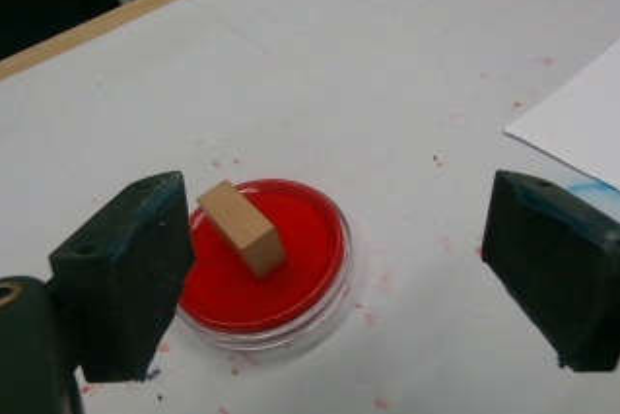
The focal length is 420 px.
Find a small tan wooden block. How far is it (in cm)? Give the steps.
Position in the image: (238, 228)
Opposite edges: (212, 188), (277, 266)
Span in the image = sqrt((277 - 212)^2 + (266 - 188)^2) = 102 px
Actual span: about 4.0 cm
Distance from the camera = focal length * actual span / span in the image = 420 * 4.0 / 102 = 16.5 cm
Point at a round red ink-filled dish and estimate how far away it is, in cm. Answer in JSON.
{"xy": [306, 284], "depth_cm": 16.4}
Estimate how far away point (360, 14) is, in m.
0.312
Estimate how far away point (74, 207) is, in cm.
23.6
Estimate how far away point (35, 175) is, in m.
0.260
